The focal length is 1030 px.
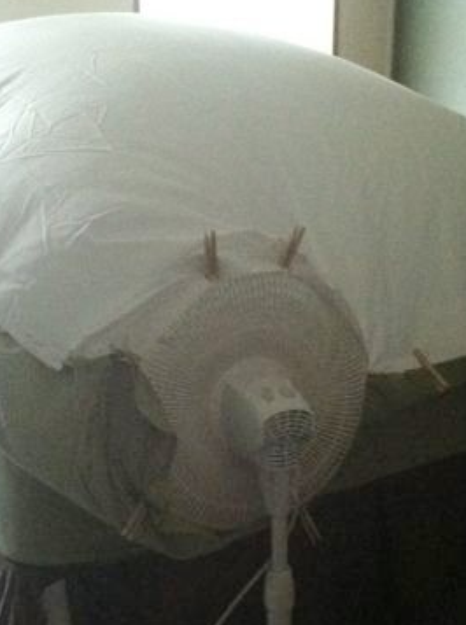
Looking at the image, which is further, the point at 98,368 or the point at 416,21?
the point at 416,21

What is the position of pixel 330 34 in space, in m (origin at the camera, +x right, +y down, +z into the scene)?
(0.40, -1.15, 4.26)

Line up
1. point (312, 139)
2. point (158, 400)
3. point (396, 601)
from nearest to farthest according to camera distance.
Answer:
point (158, 400) → point (312, 139) → point (396, 601)

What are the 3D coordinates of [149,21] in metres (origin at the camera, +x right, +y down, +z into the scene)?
(-0.16, -0.57, 2.00)

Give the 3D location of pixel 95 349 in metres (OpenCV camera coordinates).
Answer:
(-0.16, 0.04, 1.20)

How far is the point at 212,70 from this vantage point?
5.52 ft

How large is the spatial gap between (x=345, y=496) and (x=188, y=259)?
0.72 m

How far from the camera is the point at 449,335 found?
1.53 meters

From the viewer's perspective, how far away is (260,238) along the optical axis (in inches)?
51.1

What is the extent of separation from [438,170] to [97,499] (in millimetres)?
776

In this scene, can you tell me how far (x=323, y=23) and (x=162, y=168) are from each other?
9.95 ft

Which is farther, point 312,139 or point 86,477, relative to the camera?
point 312,139

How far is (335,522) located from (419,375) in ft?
1.36

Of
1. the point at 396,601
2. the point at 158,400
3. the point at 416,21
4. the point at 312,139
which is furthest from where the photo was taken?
the point at 416,21

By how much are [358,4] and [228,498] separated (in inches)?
133

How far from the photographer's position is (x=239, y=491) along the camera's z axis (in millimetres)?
1306

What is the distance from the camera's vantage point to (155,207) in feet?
4.38

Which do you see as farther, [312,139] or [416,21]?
[416,21]

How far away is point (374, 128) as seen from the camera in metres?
1.66

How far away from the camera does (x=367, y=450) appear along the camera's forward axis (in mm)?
1711

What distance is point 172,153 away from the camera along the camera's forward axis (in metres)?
1.46

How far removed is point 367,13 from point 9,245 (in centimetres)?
333

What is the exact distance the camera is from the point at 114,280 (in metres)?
1.24
